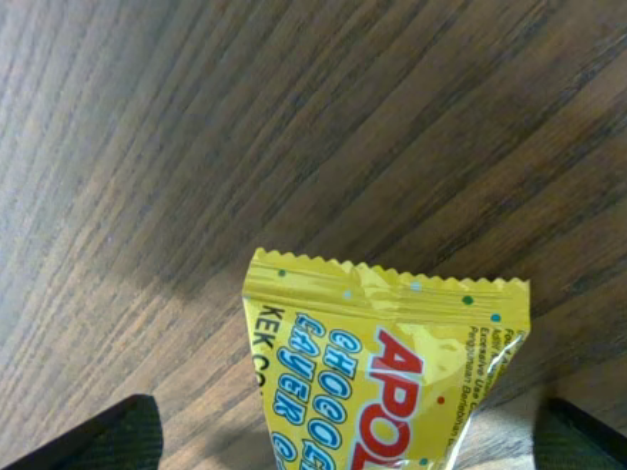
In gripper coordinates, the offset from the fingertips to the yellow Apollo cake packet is 8 millimetres to the right, 25 millimetres up and 7 millimetres back.
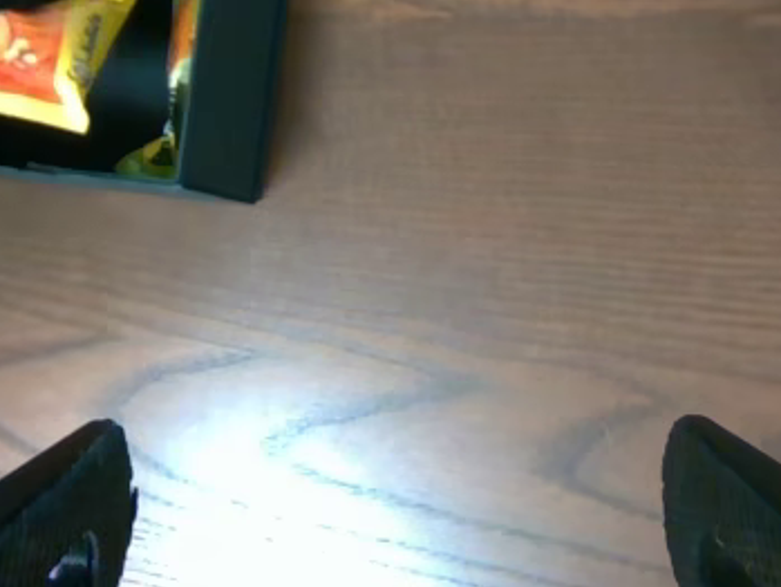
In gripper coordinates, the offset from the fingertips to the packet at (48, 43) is 151 millimetres to the left, 4 millimetres up and 246 millimetres forward.
